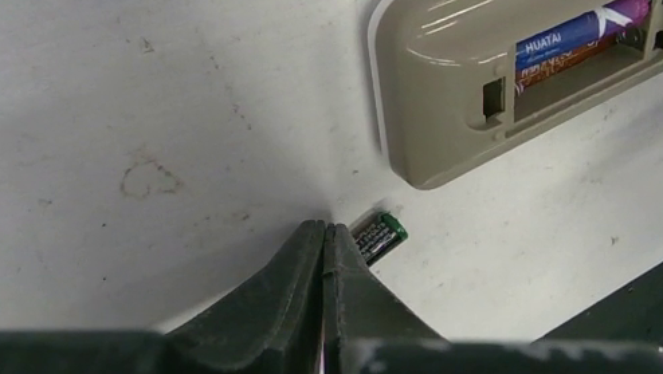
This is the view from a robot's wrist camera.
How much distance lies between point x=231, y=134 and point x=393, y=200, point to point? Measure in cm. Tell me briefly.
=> Looks like 5.4cm.
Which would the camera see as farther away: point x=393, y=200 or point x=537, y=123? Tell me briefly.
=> It's point x=393, y=200.
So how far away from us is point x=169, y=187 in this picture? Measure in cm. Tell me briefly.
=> It's roughly 12.5cm from the lens.
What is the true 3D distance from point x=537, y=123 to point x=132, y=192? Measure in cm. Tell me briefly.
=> My estimate is 9.4cm.
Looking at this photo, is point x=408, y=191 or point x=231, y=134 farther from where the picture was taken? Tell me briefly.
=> It would be point x=408, y=191.
